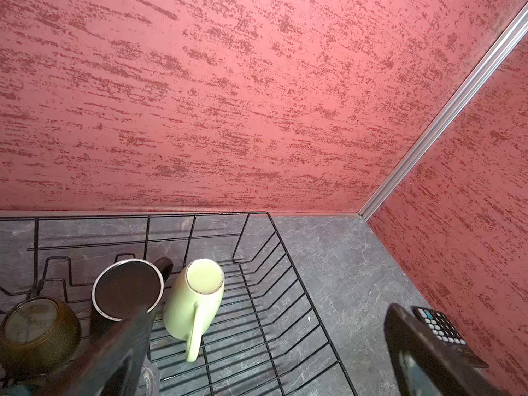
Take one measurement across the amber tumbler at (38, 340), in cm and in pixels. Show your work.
True size ≈ 8.3 cm
Edge pixels: (25, 301), (49, 373)
Size in the image = √((49 - 25)² + (373 - 301)²) = 76 px
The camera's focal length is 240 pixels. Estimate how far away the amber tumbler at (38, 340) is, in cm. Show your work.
Depth = focal length · true size / size in the image = 240 · 8.3 / 76 = 26.2 cm
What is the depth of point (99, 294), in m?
0.280
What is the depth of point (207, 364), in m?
0.374
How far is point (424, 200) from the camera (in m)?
0.809
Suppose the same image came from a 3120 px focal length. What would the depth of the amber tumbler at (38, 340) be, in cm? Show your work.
Depth = focal length · true size / size in the image = 3120 · 8.3 / 76 = 340.7 cm
